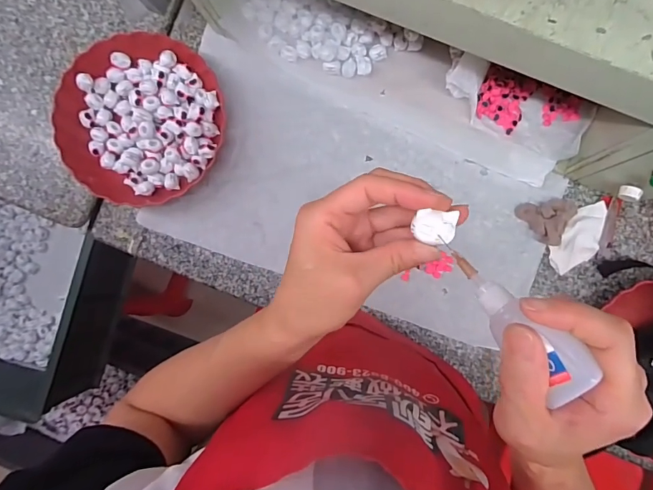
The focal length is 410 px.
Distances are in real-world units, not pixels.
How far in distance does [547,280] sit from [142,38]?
2.267ft

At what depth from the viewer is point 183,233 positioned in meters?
0.67

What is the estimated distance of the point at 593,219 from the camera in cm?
57.9

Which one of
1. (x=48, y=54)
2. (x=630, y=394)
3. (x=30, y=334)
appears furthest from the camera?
(x=30, y=334)

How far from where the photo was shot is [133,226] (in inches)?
26.62

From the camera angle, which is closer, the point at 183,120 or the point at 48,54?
the point at 183,120

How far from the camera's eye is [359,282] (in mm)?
237

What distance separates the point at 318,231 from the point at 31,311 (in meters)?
0.97

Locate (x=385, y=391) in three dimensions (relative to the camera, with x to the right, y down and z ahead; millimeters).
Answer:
(50, 123, 344)

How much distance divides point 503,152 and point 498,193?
6.0cm

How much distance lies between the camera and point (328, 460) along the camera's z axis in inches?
8.93

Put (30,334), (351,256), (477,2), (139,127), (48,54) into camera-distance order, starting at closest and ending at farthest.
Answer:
(351,256)
(477,2)
(139,127)
(48,54)
(30,334)

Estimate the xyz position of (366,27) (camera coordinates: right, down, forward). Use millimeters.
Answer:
(60, -315, 596)

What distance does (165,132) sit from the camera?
2.066 ft

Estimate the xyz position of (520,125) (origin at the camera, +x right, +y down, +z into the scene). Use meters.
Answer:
(0.283, -0.174, 0.582)

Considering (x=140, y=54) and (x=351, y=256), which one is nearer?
(x=351, y=256)

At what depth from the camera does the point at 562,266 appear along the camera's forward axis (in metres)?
0.59

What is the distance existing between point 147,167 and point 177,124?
3.15 inches

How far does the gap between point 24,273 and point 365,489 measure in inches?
40.39

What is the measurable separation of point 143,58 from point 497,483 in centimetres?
69.7

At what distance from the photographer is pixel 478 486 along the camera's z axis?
25.4 centimetres

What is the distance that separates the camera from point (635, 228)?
582mm

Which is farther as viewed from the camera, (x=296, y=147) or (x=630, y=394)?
(x=296, y=147)
